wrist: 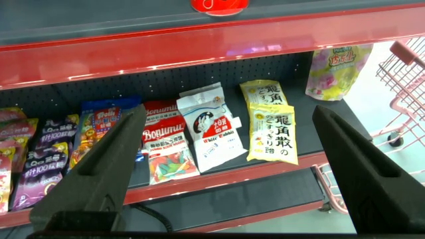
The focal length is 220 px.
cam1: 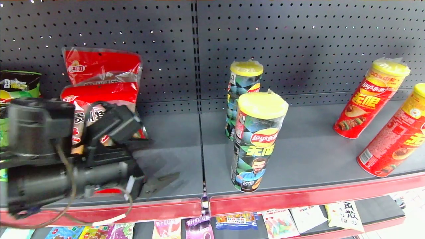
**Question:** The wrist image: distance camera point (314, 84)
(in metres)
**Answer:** ~0.690 meters.

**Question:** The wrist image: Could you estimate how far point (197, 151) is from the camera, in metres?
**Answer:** ~0.581 meters.

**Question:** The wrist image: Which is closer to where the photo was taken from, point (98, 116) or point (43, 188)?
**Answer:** Point (43, 188).

